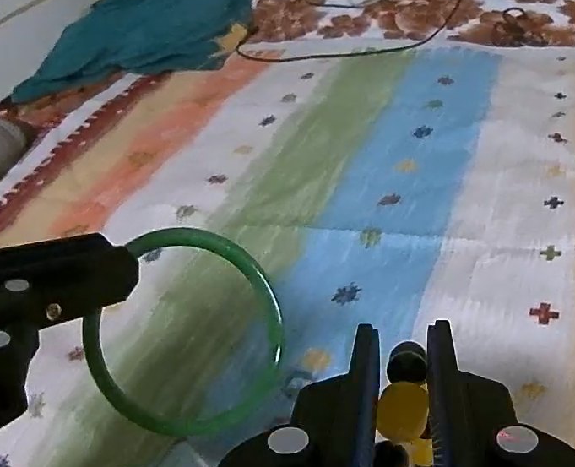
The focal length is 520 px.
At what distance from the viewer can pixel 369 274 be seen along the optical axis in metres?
0.382

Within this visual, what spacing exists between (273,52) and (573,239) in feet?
1.916

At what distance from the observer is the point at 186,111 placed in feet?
2.265

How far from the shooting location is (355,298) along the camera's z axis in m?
0.368

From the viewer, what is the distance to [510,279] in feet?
1.107

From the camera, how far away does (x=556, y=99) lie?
0.515 metres

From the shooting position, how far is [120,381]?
35.2 cm

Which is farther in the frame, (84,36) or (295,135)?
(84,36)

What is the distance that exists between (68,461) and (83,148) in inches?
19.21

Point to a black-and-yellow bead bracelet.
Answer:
(400,415)

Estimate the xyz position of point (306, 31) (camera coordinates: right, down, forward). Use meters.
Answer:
(0.022, -0.337, 0.830)

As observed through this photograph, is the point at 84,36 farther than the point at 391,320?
Yes

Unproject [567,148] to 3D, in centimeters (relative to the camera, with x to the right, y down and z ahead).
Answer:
(26.3, -8.2, 43.7)

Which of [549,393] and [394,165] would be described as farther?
[394,165]

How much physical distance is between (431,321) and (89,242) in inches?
9.26

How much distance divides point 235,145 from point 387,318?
31.1 cm

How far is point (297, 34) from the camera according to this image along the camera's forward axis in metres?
0.842

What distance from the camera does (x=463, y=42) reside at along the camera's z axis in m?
0.685
